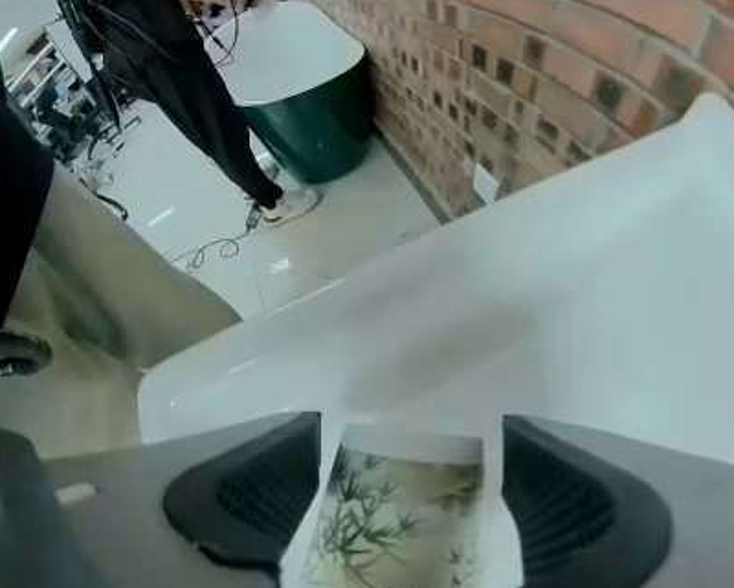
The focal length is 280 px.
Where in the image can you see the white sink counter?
(626, 293)

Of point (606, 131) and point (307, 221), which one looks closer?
point (606, 131)

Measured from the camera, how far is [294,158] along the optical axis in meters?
1.13

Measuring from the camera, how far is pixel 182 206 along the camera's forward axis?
1.48 meters

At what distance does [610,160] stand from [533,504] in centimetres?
19.7

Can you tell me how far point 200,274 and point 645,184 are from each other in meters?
1.55

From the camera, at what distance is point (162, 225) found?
1.48 m

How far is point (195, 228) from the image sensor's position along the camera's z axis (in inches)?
55.19

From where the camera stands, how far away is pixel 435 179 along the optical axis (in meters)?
0.93

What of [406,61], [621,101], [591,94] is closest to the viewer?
[621,101]

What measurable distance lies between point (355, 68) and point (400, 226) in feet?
2.08

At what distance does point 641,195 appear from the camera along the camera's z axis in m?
0.13

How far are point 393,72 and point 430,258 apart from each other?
38.22 inches

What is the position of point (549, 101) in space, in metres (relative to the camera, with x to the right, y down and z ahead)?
(0.269, -0.292, 0.308)

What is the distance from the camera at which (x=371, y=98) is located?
1081mm

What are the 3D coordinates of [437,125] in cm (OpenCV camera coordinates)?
(19.4, -48.7, 70.1)

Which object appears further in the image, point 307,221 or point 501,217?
point 307,221

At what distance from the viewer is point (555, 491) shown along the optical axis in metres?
0.06
